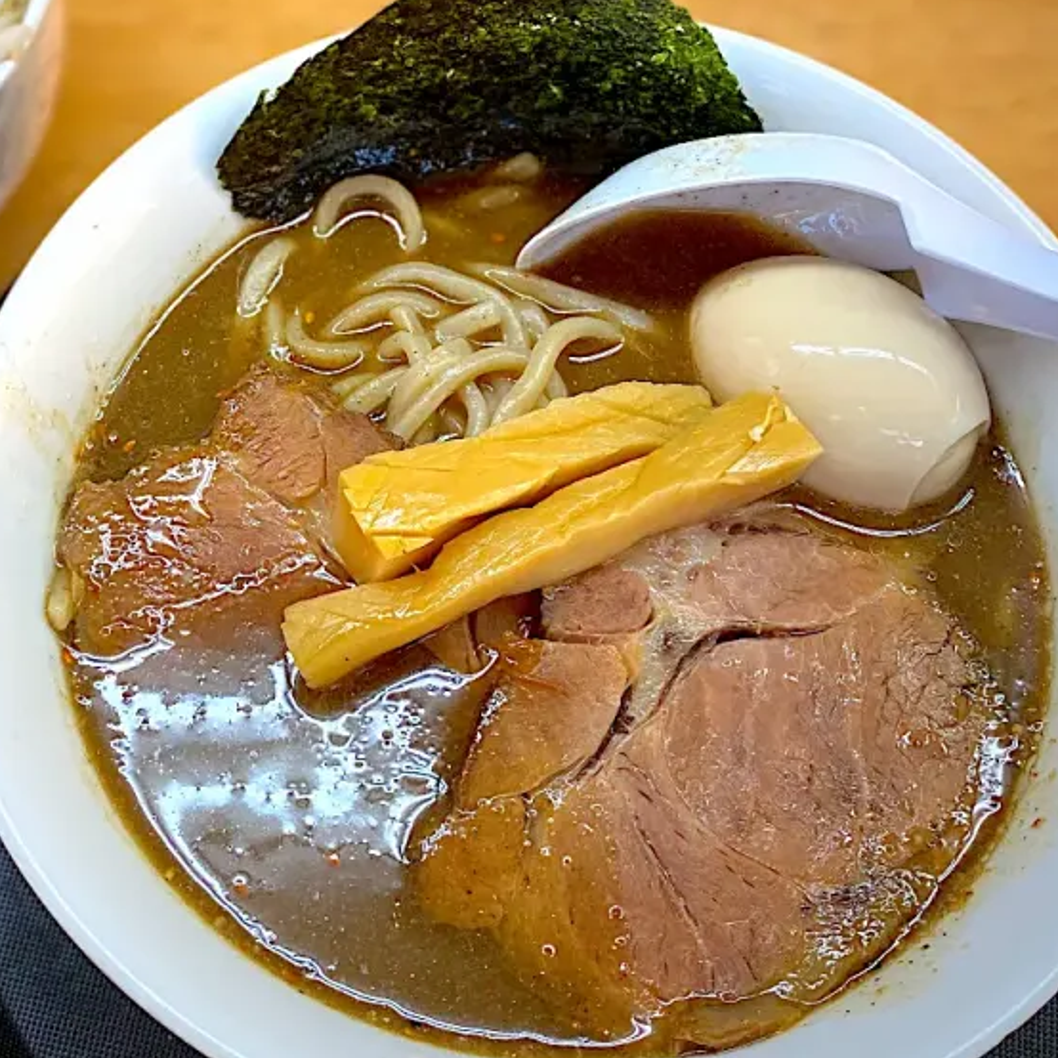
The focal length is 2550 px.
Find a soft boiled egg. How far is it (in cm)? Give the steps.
Pixel: (848, 373)
Edges: (713, 277), (971, 461)
Size in the image = sqrt((971 - 713)^2 + (461 - 277)^2) = 317 px
Actual size ≈ 5.8 cm
Distance = focal length * actual size / size in the image = 2550 * 5.8 / 317 = 46.7 cm
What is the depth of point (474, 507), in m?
0.456
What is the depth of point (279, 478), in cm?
47.6
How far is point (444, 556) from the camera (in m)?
0.456
